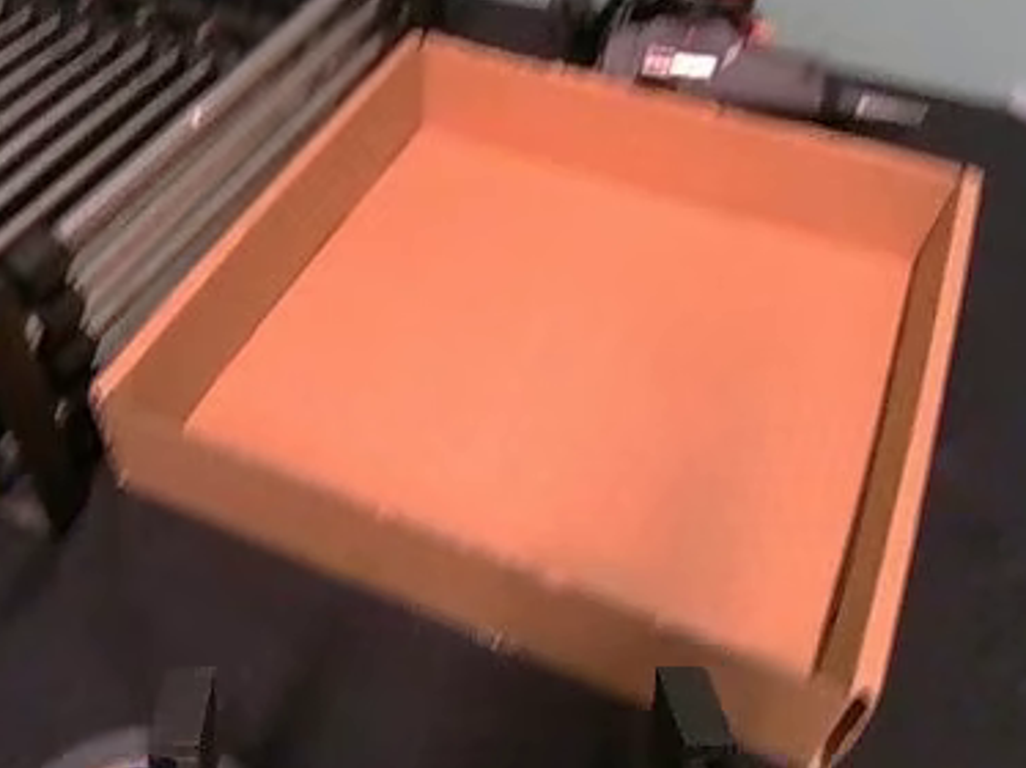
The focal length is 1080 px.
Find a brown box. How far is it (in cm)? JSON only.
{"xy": [566, 357], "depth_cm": 34.2}
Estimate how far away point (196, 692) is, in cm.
17.3
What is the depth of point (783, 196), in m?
0.374
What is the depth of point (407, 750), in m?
0.254
